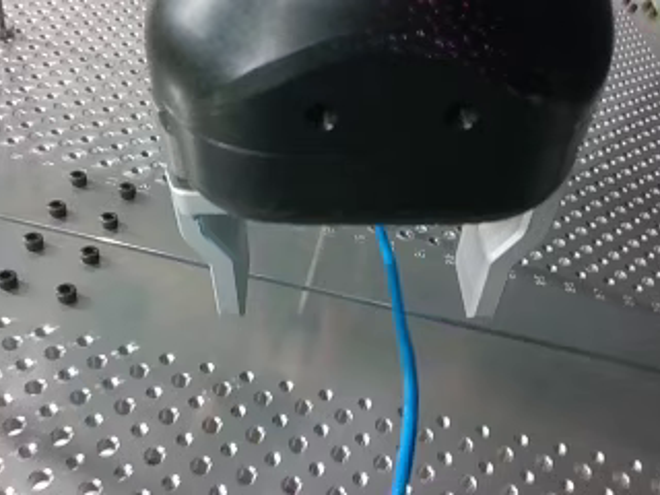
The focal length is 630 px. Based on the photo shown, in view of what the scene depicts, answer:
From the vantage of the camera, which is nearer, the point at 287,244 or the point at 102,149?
the point at 287,244

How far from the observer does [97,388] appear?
280 millimetres

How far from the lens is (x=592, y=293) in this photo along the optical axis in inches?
16.23

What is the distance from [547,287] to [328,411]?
0.184m

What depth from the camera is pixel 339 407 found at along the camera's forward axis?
30.2 cm

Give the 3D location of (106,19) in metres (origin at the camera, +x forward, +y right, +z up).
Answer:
(0.541, -0.193, 0.197)

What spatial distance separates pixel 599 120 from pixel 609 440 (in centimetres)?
37.4

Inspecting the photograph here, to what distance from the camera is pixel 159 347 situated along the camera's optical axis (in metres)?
0.304

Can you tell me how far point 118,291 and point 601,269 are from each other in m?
0.314

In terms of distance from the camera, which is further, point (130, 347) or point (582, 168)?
point (582, 168)

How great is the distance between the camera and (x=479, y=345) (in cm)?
35.5

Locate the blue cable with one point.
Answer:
(409, 366)

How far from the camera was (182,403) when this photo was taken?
284mm

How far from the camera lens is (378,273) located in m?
0.380

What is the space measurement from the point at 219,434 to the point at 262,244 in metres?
0.131

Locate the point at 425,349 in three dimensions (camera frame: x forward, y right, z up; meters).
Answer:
(0.343, 0.052, -0.056)

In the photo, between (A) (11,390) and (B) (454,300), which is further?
(B) (454,300)

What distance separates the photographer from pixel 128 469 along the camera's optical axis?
25.6 cm
